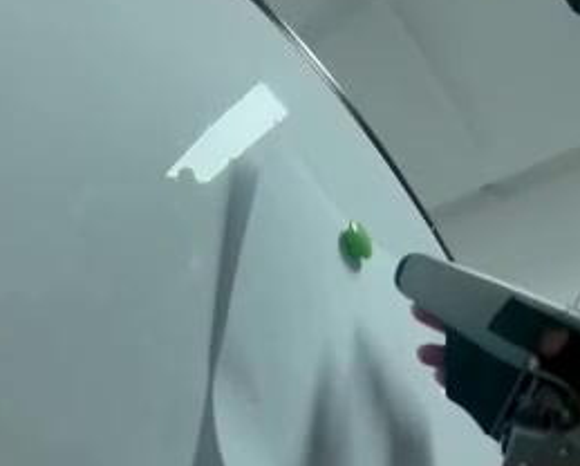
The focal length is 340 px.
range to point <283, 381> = 136 mm
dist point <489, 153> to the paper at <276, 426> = 2508 mm
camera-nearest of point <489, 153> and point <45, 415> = point <45, 415>
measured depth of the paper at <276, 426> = 122 mm
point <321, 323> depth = 174 mm
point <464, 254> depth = 2420 mm
